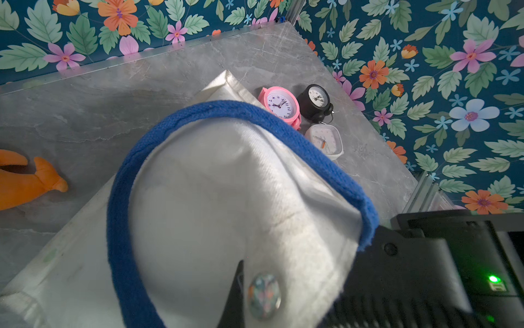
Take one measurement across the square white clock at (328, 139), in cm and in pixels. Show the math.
Real size ≈ 10.7 cm
Opposite edges: (312, 125), (343, 152)
Size in the image = √((343 - 312)² + (152 - 125)²) = 41 px
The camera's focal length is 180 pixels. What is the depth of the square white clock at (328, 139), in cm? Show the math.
Depth = focal length · real size / size in the image = 180 · 10.7 / 41 = 47.0 cm
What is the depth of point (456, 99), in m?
0.52
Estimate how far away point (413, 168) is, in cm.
68.7
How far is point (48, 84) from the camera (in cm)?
35.8
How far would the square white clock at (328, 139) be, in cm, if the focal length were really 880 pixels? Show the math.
Depth = focal length · real size / size in the image = 880 · 10.7 / 41 = 229.7 cm
